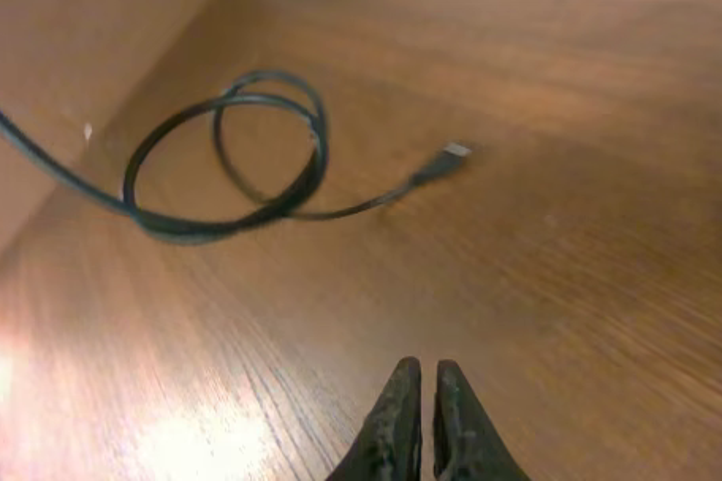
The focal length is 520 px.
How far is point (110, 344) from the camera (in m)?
0.522
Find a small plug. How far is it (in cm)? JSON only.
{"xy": [442, 165], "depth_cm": 38.2}
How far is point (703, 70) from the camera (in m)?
0.300
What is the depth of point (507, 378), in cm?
27.1
